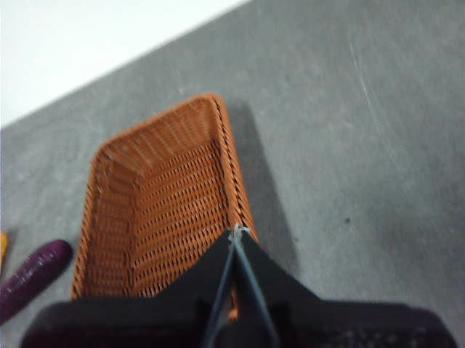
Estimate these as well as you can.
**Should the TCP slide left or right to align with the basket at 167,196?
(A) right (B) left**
B

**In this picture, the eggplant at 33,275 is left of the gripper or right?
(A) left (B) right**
A

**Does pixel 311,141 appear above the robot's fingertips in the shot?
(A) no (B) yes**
B

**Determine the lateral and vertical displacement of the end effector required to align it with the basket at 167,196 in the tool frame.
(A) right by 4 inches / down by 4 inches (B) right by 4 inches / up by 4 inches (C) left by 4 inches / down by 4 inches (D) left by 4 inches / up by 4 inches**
C

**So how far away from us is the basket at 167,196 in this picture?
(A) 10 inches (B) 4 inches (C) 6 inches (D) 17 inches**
D

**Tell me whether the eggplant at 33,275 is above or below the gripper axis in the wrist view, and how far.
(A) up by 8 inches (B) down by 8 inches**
B

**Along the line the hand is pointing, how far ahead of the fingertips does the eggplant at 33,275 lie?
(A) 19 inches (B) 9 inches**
B

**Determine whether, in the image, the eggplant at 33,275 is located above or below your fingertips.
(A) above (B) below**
B

